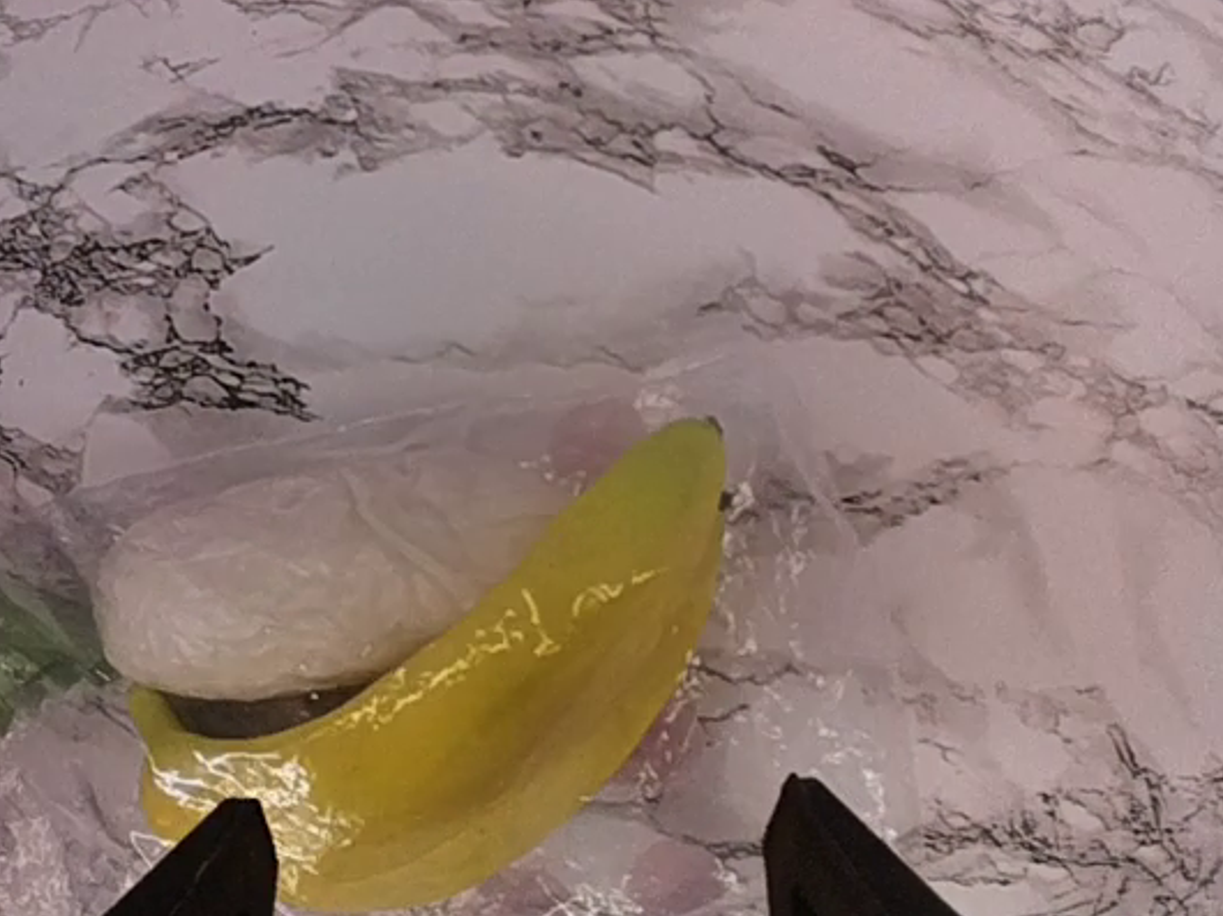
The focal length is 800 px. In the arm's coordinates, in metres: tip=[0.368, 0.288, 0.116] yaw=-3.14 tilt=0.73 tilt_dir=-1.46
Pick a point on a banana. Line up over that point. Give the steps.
Banana: pixel (425, 785)
Spot straight below the gripper: (544, 766)
Error right in the image ~ -0.023 m
Error up in the image ~ -0.003 m
Image right, in the arm's axes = (cos(yaw), sin(yaw)) = (cos(-3.14), sin(-3.14)) = (-1.000, -0.002)
Image up, in the arm's axes = (-sin(yaw), cos(yaw)) = (0.002, -1.000)
Move = error right * image right + error up * image up = -0.023 * (-1.000, -0.002) + (-0.003) * (0.002, -1.000) = (0.023, 0.003) m
Target = tip + move = (0.368, 0.288) + (0.023, 0.003) = (0.391, 0.291) m
Length of the move = sqrt(0.023**2 + 0.003**2) = 0.023 m
Already lined up (within 0.02 m)? 0.023 >= 0.02, so no
